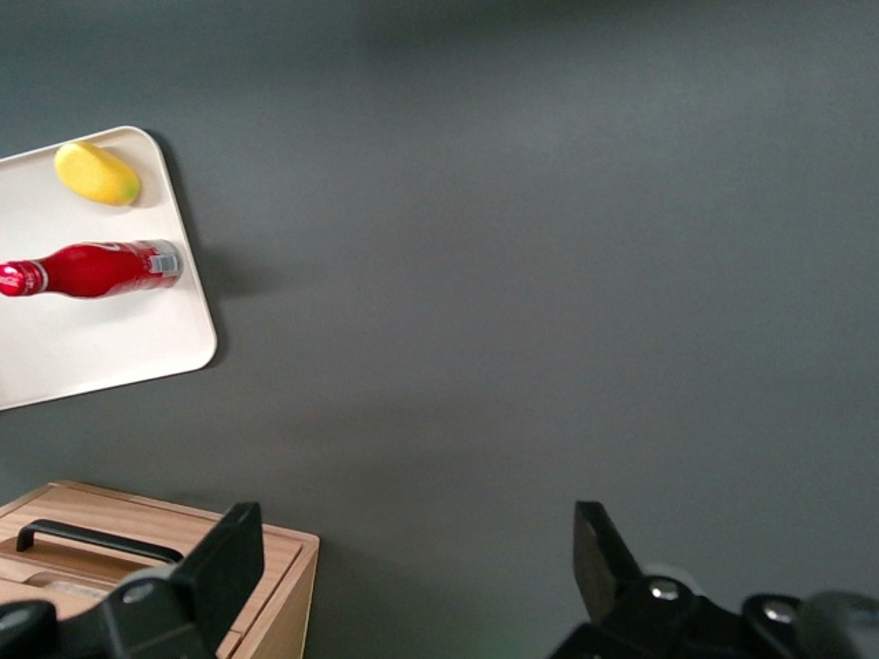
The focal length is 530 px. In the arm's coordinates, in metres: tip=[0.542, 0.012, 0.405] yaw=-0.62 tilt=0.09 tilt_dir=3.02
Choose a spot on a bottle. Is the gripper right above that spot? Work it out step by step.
Bottle: at (84, 268)
Going straight down, the gripper lands at: (468, 313)
Offset right in the picture ≈ -0.325 m
Offset up in the picture ≈ 0.060 m
Picture right, in the arm's axes = (cos(yaw), sin(yaw)) = (cos(-0.62), sin(-0.62)) = (0.814, -0.581)
Picture up, in the arm's axes = (-sin(yaw), cos(yaw)) = (0.581, 0.814)
Move = offset right · picture right + offset up · picture up = -0.325 · (0.814, -0.581) + 0.060 · (0.581, 0.814) = (-0.230, 0.238) m
Goal = tip + move = (0.542, 0.012) + (-0.230, 0.238) = (0.312, 0.250) m
Distance to move = √((-0.230)² + 0.238²) = 0.331 m
Lined up (within 0.02 m)? 0.331 ≥ 0.02, so no
